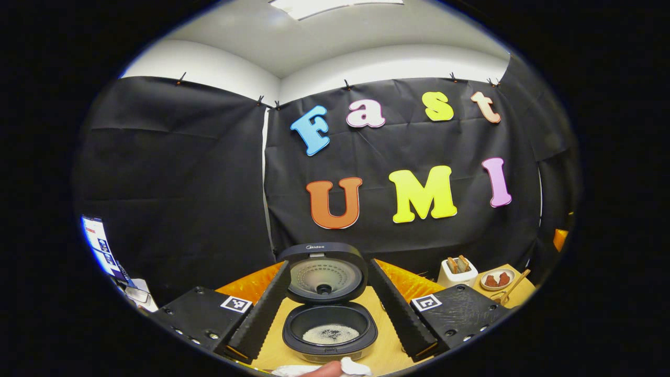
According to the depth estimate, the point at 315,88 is 135.4 centimetres from the camera.
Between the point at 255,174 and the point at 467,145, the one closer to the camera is the point at 467,145.
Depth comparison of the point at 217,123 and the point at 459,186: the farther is the point at 217,123.
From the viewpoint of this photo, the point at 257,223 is 91.8 centimetres away.
